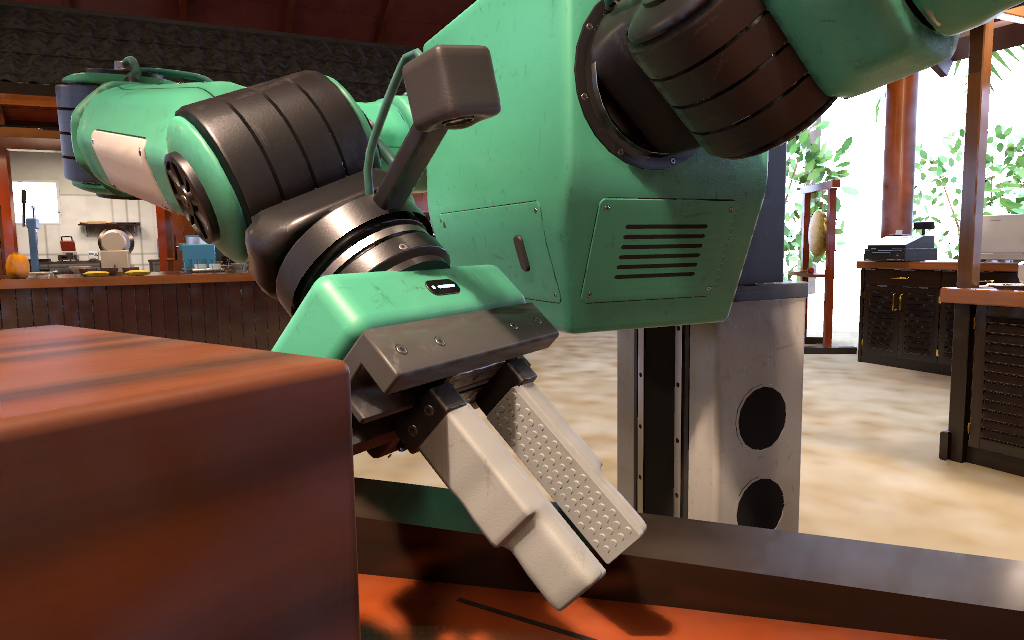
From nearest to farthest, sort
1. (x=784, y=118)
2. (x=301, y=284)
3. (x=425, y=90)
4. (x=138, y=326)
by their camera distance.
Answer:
1. (x=425, y=90)
2. (x=301, y=284)
3. (x=784, y=118)
4. (x=138, y=326)

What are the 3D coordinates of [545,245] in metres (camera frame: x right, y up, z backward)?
(0.027, 0.059, -0.550)

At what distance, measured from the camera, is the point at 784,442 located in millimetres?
726

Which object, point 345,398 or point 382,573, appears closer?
point 345,398

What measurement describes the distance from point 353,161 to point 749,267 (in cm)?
51.1

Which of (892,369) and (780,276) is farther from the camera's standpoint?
(892,369)

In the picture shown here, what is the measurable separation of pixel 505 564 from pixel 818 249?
6879mm

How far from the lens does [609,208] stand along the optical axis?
529 mm

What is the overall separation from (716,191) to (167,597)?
20.06 inches

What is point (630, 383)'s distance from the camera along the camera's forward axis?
0.810 metres

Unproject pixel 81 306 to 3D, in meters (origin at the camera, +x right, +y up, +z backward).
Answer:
(-2.881, 0.090, -4.636)

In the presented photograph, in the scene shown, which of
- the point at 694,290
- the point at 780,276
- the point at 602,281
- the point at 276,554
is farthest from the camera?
the point at 780,276

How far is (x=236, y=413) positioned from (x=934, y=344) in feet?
20.000

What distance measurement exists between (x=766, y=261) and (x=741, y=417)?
0.162 meters

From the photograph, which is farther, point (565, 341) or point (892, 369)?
point (565, 341)

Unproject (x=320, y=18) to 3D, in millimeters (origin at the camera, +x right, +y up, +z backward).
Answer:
(-2172, 3420, -7856)

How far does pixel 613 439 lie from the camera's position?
3.661 m

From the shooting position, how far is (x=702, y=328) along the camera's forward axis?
2.272ft

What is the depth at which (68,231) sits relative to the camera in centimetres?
1156.0

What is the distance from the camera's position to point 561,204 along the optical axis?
20.32 inches

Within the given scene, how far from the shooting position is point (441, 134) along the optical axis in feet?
0.826

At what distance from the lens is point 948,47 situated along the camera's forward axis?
1.207ft

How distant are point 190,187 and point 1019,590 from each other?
1.249 ft
